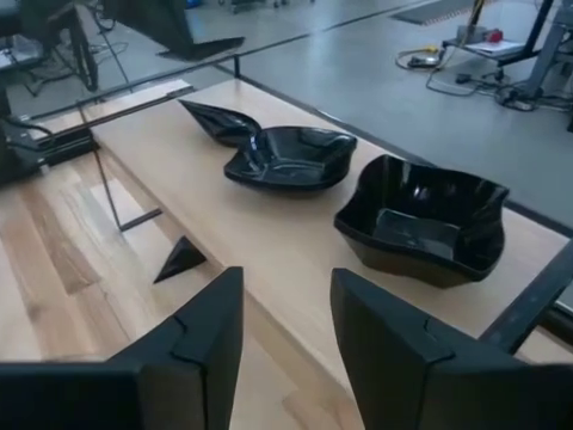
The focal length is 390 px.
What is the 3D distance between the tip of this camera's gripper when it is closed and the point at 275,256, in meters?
0.15

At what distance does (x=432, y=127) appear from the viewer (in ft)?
8.40

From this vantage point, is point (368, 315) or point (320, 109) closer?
point (368, 315)

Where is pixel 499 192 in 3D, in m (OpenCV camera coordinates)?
(0.133, -0.014, 0.255)

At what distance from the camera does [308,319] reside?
0.738ft

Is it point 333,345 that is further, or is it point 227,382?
point 333,345

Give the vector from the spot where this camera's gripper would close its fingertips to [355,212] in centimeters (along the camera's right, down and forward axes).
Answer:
(4.5, -2.1, 15.5)

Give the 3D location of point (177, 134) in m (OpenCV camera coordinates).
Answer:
(-0.115, -0.084, 0.394)

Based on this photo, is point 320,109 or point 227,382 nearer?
point 227,382

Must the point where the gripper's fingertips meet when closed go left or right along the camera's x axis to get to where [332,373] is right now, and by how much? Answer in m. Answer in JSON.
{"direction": "right", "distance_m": 0.023}

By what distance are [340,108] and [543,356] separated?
2526 millimetres

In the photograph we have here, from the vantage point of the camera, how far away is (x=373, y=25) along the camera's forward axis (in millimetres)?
4206

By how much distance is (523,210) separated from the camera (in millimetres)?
1942

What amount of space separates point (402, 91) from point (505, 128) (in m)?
0.75

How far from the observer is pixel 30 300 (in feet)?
1.33

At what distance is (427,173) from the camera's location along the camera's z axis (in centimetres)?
27.6

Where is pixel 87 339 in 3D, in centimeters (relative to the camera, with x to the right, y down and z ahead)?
(-20.2, 12.7, 37.1)

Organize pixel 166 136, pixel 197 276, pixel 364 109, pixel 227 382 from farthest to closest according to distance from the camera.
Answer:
pixel 364 109 → pixel 197 276 → pixel 166 136 → pixel 227 382

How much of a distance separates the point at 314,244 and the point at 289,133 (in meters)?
0.11

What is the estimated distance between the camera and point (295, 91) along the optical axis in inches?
115.13

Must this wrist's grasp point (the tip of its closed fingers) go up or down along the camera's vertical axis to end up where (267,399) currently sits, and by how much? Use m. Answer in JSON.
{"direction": "down", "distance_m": 0.143}

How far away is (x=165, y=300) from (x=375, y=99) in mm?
2716

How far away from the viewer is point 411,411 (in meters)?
0.07

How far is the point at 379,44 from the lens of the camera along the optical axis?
3.77 m

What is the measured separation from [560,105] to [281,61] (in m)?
2.11

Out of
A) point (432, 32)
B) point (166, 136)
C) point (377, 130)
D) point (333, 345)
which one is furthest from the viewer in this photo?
point (432, 32)

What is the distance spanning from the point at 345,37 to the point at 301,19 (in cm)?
60.9
